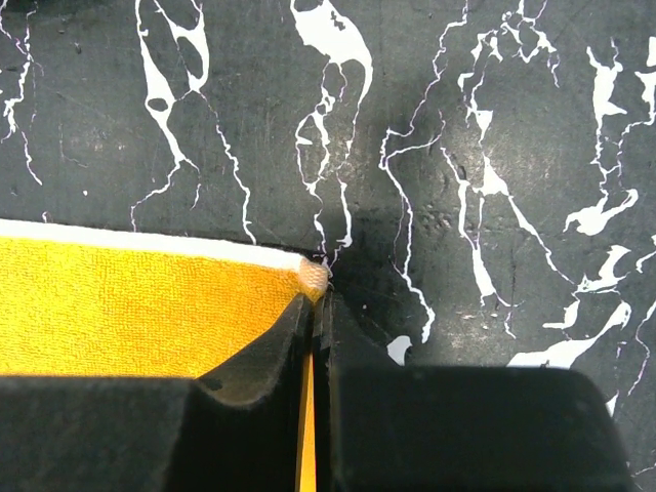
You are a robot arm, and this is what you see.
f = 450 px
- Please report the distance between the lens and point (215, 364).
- 164 millimetres.
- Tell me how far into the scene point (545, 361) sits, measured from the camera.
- 151 millimetres.
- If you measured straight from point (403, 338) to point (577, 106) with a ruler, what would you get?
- 94 millimetres.
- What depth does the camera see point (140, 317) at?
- 166 millimetres.
